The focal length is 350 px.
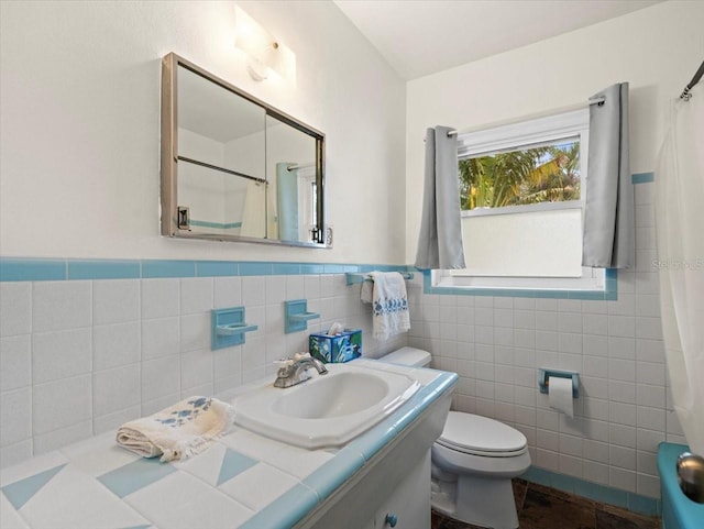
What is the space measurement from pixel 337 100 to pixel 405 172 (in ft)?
2.62

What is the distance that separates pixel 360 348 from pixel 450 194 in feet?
3.61

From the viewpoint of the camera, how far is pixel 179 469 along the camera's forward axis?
0.69 meters

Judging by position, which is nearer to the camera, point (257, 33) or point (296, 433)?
point (296, 433)

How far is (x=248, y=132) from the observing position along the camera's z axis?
4.03ft

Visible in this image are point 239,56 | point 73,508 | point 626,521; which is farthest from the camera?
point 626,521

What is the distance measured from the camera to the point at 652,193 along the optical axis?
5.44 ft

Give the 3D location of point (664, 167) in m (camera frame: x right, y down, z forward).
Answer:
(1.27, -0.39, 1.44)

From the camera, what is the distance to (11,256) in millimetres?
724

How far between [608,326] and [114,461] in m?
2.04

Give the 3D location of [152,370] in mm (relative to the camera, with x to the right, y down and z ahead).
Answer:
(-534, 282, 947)

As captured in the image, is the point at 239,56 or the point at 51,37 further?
the point at 239,56

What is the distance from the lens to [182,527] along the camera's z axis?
0.53 metres

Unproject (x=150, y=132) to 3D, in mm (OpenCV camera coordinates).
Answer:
(-553, -362, 971)

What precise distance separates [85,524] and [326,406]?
79 centimetres

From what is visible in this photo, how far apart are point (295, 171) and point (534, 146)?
4.76ft

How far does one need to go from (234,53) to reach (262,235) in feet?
2.05

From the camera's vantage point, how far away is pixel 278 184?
1.36m

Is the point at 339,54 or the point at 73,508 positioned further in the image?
the point at 339,54

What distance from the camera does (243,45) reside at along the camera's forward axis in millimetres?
1199

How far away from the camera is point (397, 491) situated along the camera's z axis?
1.06 m

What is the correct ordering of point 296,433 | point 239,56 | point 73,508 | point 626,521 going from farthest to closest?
1. point 626,521
2. point 239,56
3. point 296,433
4. point 73,508

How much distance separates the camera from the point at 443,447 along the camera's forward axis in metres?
1.59
